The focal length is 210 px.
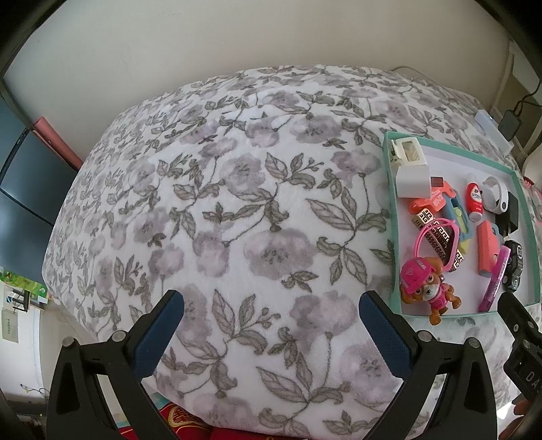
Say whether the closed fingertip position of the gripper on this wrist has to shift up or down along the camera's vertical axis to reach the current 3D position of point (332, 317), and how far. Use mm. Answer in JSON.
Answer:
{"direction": "down", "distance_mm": 50}

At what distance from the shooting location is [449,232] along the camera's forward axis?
176mm

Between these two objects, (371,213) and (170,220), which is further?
(170,220)

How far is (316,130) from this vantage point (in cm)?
28.7

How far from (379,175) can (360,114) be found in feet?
0.447

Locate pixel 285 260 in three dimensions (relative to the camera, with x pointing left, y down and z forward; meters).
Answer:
(-0.016, 0.030, 0.223)

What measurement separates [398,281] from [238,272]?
0.166m

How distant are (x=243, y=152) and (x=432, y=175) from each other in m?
0.284

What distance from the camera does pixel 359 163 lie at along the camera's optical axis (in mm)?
251

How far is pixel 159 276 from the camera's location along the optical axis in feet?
0.811

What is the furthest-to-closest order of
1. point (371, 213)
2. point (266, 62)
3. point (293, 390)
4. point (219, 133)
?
point (266, 62) > point (219, 133) > point (371, 213) > point (293, 390)

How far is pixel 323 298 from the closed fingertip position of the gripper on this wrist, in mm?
93

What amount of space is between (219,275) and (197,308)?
48mm

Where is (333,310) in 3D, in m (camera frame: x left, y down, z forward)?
(-0.064, 0.078, 0.191)

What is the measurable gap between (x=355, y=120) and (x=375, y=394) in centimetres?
36.1

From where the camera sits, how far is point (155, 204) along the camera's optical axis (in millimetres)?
300

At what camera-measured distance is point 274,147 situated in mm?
292

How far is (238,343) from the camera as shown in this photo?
196 mm

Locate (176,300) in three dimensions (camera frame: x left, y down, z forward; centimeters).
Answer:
(4.9, 3.6, 9.8)

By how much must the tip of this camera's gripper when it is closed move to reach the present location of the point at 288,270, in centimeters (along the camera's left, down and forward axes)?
(-1.9, 0.6, 8.8)

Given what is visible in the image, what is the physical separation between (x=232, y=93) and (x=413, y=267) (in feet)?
1.561

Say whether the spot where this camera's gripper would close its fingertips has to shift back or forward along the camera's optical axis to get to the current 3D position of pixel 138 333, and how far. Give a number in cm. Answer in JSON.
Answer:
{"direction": "back", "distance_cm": 6.7}

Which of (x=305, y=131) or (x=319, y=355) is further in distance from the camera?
(x=305, y=131)

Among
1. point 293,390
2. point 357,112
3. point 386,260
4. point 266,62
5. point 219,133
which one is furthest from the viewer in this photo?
point 266,62

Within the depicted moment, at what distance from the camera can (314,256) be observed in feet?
0.715

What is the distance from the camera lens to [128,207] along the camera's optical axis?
12.51 inches

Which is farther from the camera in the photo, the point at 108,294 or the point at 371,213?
the point at 108,294
